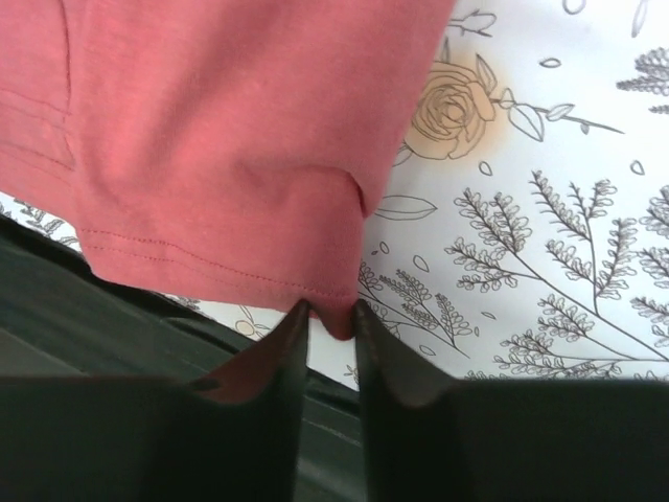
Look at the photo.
hem pixel = [199, 270]
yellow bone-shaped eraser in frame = NO
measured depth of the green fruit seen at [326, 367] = green fruit not visible
viewer distance to pixel [285, 389] = 8.0 centimeters
